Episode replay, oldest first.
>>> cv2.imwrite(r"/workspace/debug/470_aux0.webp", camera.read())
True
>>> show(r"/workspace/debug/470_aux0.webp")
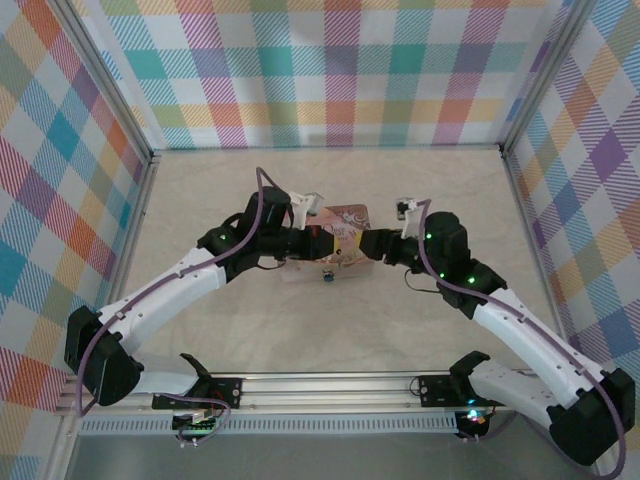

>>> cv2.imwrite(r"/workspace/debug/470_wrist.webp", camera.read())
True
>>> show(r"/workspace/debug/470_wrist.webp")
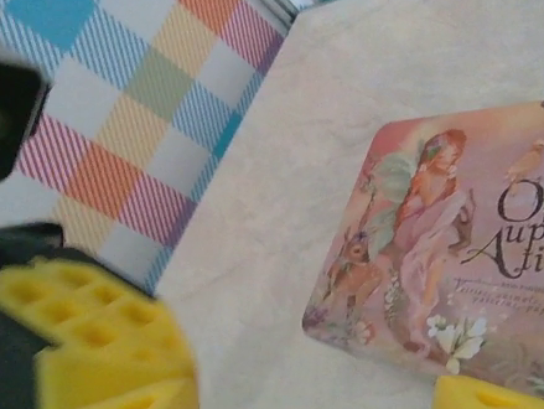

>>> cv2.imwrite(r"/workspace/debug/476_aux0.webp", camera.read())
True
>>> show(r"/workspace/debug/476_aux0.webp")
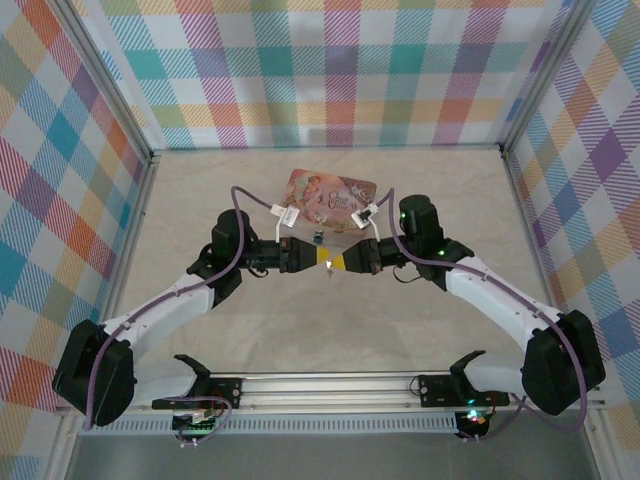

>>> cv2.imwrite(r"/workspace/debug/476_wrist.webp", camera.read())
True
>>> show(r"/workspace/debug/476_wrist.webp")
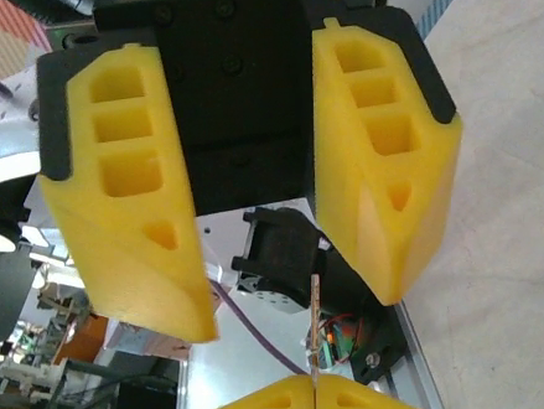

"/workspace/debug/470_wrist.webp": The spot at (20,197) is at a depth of 687 millimeters.
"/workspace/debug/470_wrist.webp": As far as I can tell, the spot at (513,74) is 426 millimeters from the camera.
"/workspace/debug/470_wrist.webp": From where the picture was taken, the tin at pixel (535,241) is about 249 millimeters away.
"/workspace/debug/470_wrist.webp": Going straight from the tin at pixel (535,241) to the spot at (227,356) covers 366 millimeters.
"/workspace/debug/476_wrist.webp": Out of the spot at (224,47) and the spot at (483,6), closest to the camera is the spot at (224,47).
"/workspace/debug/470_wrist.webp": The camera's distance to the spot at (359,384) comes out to 387 millimeters.
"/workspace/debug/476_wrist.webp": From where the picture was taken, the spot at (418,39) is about 114 millimeters away.
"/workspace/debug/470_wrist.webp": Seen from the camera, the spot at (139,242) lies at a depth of 787 millimeters.
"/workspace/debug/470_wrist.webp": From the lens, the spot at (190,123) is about 821 millimeters away.
